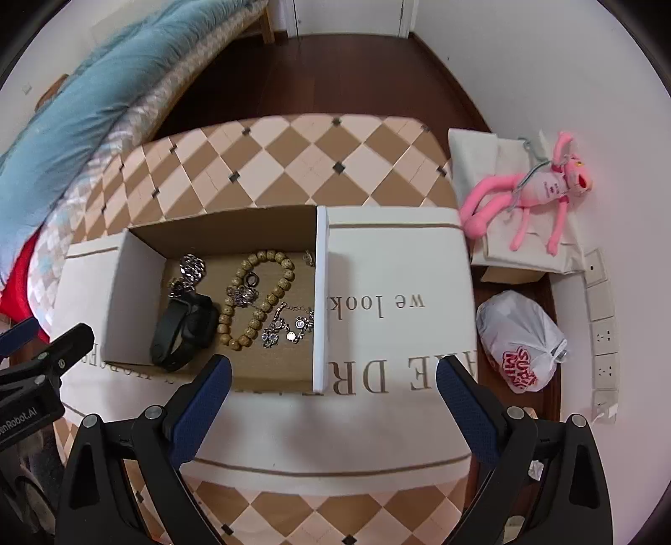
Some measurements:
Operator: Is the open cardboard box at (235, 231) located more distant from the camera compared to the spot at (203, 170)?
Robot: No
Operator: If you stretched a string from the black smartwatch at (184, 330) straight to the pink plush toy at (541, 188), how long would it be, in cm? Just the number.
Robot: 75.3
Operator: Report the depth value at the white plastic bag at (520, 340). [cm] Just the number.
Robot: 48.4
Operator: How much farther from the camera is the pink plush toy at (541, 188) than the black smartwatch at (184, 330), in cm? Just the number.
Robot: 28.9
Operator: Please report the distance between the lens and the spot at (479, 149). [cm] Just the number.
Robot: 57.1
